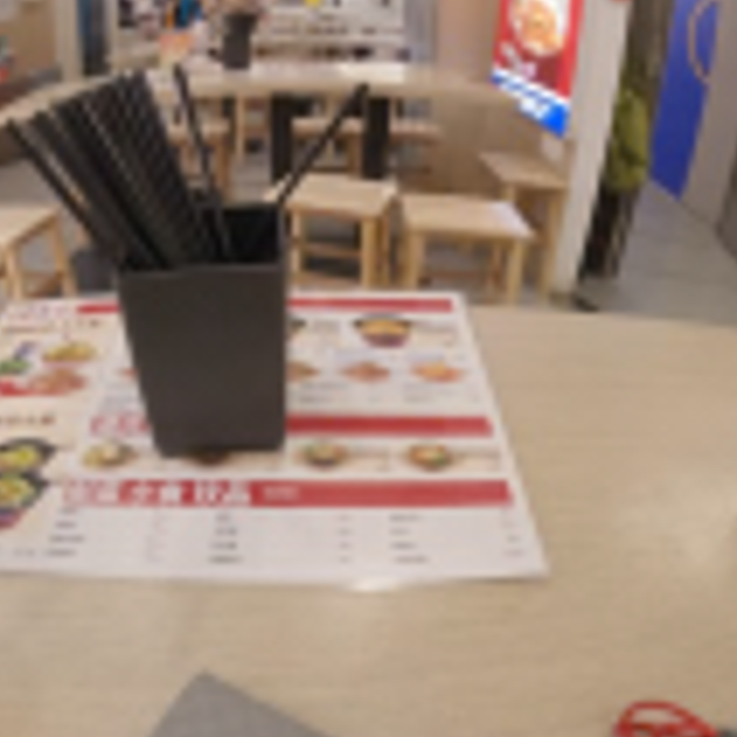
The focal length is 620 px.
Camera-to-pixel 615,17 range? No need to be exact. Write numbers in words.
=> One hundred fifty-five centimetres.
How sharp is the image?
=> Blurry and low resolution
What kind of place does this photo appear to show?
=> It appears to be a casual restaurant with light wooden tables and stools.
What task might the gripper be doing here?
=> Unclear; possibly handling items on a table
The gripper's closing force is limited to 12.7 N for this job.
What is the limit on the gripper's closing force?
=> 12.7 N
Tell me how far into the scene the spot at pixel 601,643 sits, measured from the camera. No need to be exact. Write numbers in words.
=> Twenty-seven centimetres.
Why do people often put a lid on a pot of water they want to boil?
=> To trap heat so it boils faster
